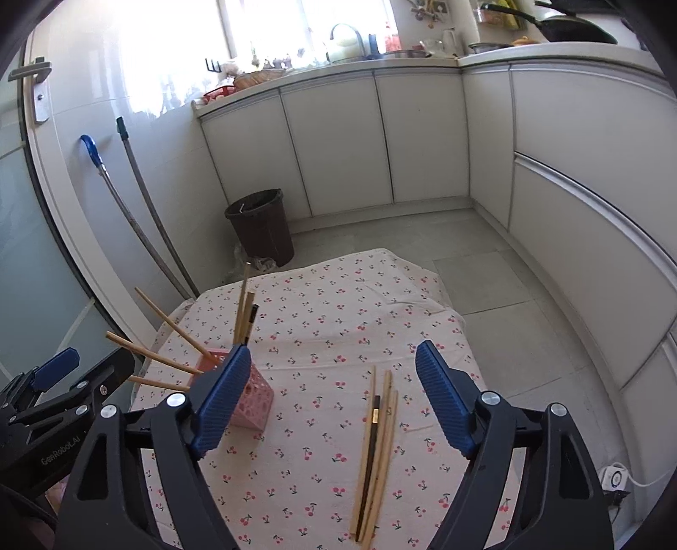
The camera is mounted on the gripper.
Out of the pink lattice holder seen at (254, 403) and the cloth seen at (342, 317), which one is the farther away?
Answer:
the cloth
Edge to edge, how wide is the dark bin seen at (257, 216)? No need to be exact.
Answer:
about 220 mm
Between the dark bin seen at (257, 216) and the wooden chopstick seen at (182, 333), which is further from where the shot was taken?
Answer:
the dark bin
